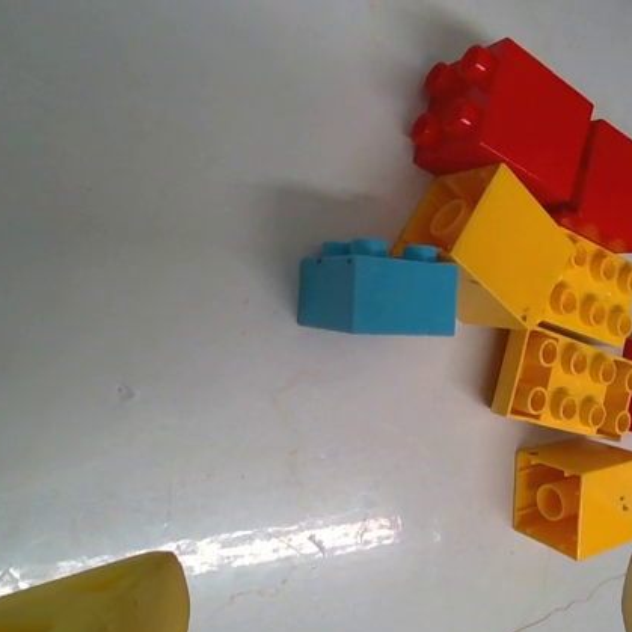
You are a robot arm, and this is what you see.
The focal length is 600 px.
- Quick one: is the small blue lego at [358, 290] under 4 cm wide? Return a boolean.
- true
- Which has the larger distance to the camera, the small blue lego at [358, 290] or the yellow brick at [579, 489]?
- That would be the yellow brick.
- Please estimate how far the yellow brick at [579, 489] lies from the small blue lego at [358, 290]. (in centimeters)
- Best guess: 10.9 cm.
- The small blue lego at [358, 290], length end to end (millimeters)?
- Around 42 mm long.
